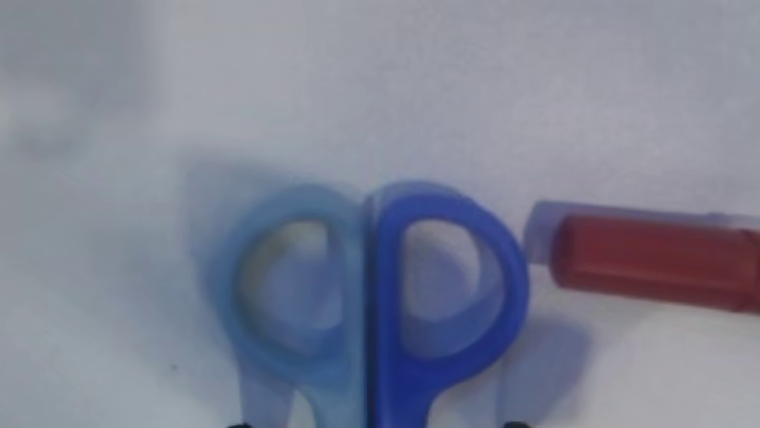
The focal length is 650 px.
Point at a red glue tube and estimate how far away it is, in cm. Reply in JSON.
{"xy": [714, 266], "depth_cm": 10.3}
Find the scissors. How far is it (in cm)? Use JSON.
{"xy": [371, 391], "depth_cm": 11.9}
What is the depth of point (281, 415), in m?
0.13
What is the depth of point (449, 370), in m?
0.12
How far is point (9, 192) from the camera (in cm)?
10.8
